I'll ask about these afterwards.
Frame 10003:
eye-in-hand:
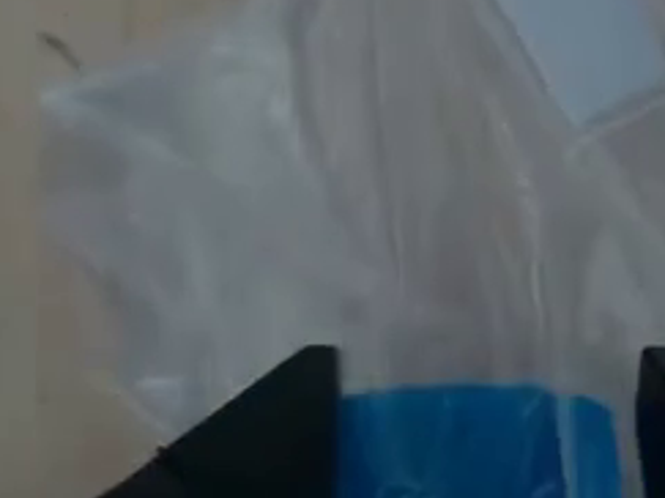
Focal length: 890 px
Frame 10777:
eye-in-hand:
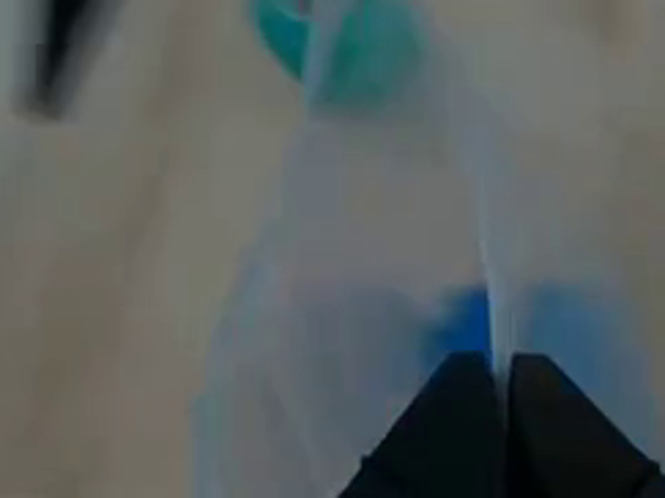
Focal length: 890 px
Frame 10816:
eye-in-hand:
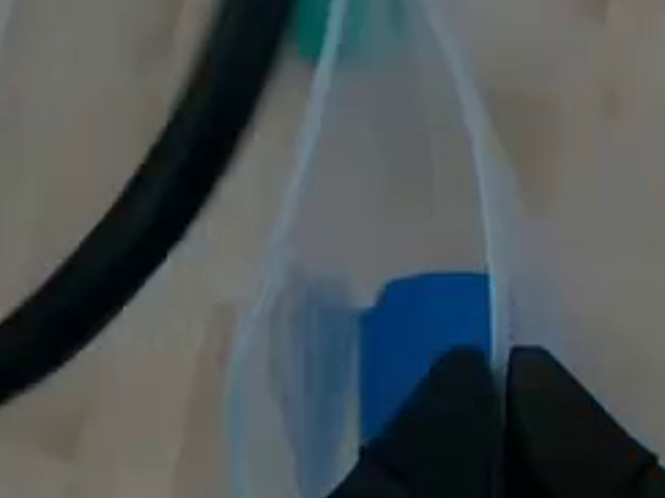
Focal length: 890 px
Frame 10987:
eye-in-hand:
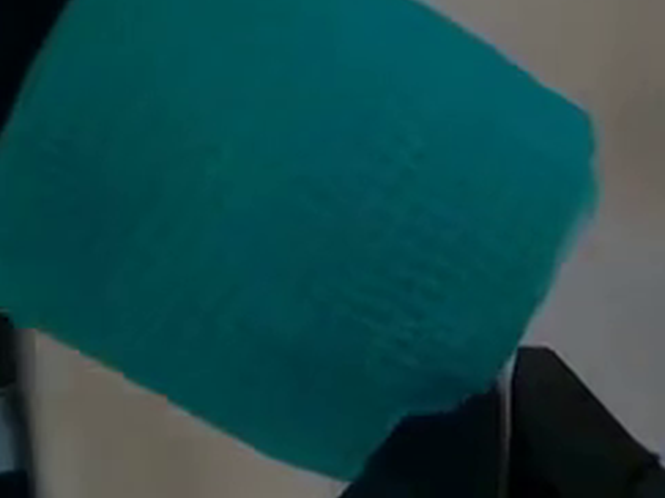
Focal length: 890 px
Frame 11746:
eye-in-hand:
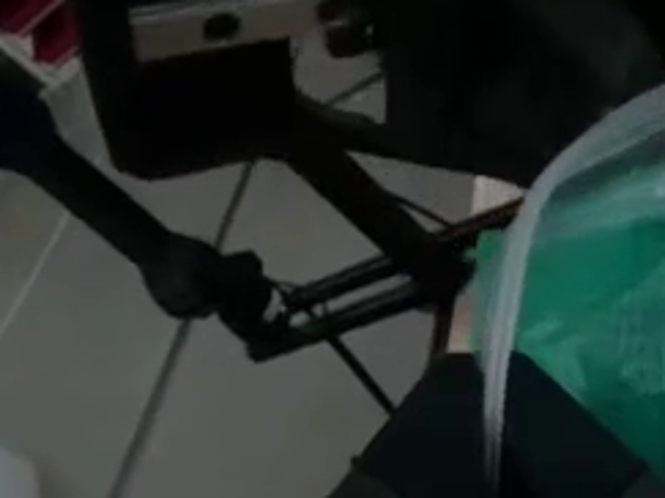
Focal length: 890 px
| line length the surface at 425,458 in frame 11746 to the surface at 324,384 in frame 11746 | 224 centimetres |
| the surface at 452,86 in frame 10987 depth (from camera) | 9 centimetres |
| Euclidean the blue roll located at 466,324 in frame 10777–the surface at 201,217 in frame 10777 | 11 centimetres |
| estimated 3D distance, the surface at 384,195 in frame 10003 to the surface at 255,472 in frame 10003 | 10 centimetres |
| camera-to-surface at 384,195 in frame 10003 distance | 17 centimetres |
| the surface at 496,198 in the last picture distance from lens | 86 centimetres |
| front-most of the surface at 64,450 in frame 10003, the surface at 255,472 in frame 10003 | the surface at 255,472 in frame 10003 |
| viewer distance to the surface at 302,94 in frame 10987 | 9 centimetres |
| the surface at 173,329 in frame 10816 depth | 34 centimetres |
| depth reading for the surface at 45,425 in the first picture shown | 17 centimetres |
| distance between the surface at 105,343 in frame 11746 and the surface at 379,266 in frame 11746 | 272 centimetres |
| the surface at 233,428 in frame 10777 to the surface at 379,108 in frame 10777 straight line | 13 centimetres |
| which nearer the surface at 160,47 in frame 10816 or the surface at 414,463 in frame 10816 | the surface at 414,463 in frame 10816 |
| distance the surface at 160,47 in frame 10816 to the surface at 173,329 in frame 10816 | 12 centimetres |
